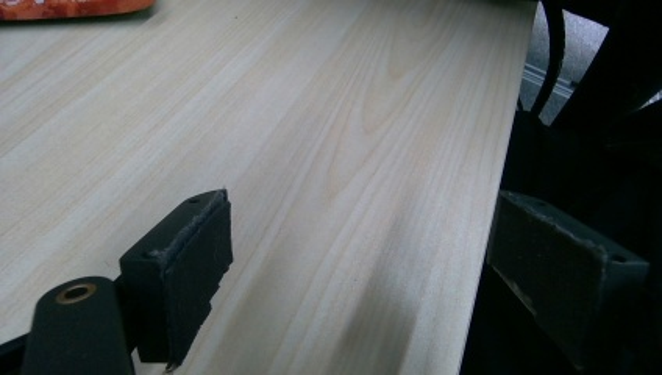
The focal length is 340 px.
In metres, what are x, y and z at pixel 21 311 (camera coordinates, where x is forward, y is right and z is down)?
(0.109, -0.100, 0.040)

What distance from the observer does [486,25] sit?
0.742ft

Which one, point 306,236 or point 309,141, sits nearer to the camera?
point 306,236

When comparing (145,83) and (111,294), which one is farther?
(145,83)

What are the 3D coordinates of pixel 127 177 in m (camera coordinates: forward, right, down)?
(0.136, -0.082, -0.004)

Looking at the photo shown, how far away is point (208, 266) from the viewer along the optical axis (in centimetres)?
8.1

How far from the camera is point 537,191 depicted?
0.885 ft

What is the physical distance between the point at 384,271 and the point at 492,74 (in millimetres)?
144

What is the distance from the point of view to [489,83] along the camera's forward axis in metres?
0.199

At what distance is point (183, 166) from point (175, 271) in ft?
0.283

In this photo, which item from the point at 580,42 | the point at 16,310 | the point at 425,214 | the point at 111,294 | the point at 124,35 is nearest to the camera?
the point at 111,294

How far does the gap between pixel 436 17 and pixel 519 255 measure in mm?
190

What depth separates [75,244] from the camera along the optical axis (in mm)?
121

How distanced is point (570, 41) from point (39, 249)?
169.5 centimetres

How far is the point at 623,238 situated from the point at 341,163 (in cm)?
18.6

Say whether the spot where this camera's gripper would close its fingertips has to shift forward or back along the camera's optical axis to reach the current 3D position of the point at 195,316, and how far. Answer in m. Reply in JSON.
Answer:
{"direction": "back", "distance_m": 0.038}

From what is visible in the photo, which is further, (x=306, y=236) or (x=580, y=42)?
(x=580, y=42)

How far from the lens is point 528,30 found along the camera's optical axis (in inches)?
9.12

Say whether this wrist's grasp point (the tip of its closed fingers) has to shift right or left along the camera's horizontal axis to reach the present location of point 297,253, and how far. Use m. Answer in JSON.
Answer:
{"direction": "left", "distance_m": 0.023}

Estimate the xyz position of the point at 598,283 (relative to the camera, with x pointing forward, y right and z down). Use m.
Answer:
(0.061, 0.048, 0.017)

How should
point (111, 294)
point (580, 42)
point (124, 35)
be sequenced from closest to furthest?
point (111, 294)
point (124, 35)
point (580, 42)

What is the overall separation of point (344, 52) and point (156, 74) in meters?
0.098

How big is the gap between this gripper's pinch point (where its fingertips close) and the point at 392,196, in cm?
4.2

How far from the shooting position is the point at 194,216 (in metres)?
0.078

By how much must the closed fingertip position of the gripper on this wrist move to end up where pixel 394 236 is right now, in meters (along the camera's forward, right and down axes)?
(0.029, 0.017, 0.013)

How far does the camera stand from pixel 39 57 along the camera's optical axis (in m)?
0.156

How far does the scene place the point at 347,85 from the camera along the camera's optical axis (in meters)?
0.179
